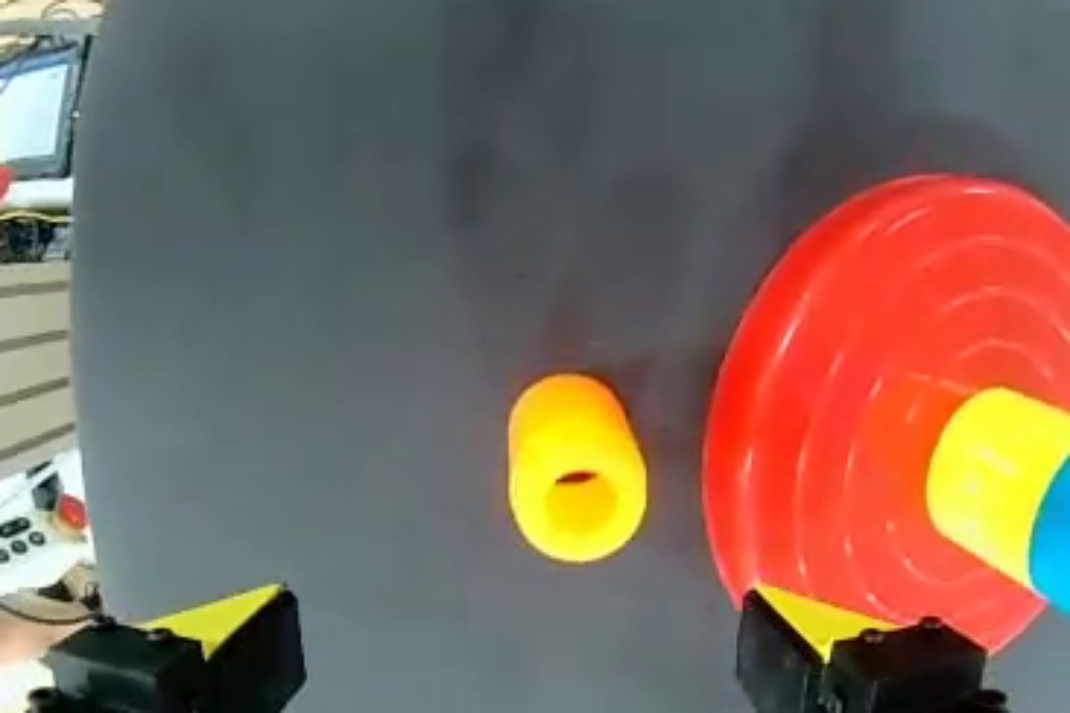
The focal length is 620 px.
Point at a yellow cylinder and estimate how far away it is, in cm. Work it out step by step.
Location: (574, 460)
Edges: (510, 469), (644, 469)
Size in pixels = 644 - 510 = 134 px
Physical size ≈ 2.6 cm
Depth = focal length × physical size / size in pixels = 620 × 2.6 / 134 = 12.0 cm
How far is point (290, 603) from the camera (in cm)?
9.9
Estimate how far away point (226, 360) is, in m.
0.169
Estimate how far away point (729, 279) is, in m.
0.161
